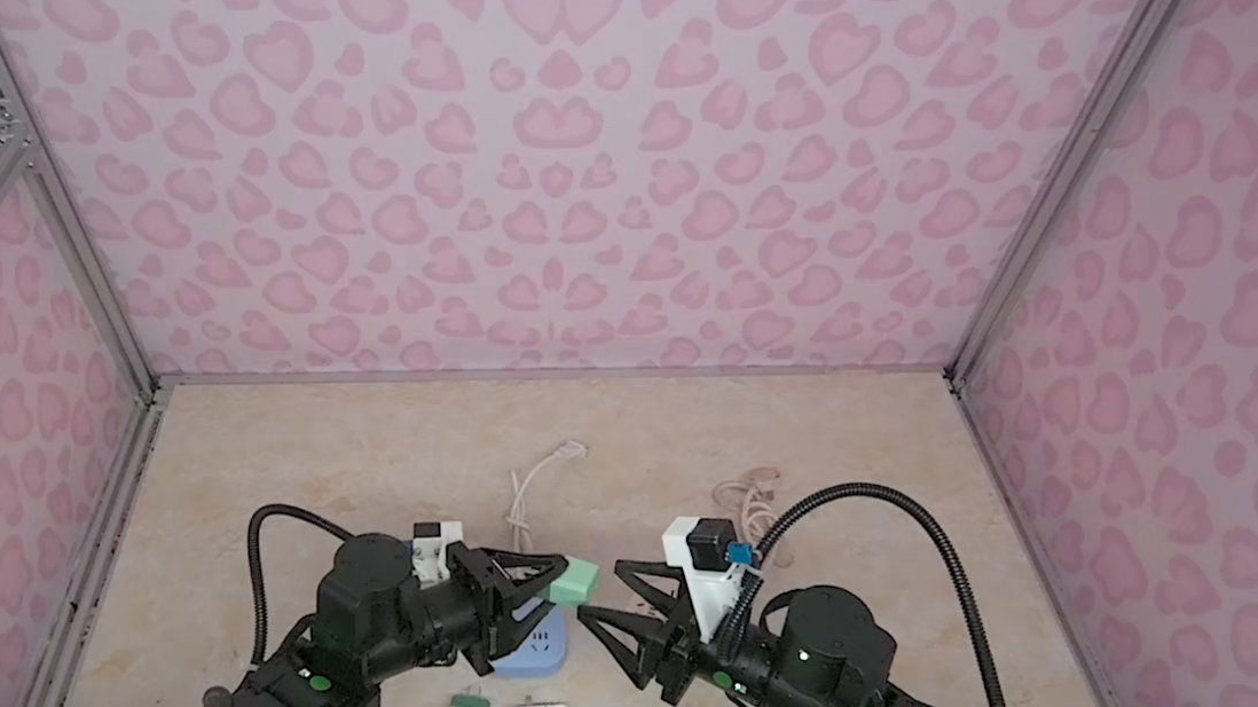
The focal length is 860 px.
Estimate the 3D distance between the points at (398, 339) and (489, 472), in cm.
25.1
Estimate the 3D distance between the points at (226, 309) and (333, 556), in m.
0.671
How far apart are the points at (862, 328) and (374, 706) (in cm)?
91.3
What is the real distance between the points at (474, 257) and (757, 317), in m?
0.407
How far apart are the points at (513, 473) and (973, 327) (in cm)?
69.0
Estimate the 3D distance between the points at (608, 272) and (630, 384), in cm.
17.2
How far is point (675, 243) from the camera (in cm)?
110.8
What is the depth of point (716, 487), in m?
1.097
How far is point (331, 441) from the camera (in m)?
1.158
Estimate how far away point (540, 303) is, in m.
1.177
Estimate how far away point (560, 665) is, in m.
0.939
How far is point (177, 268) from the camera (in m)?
1.122
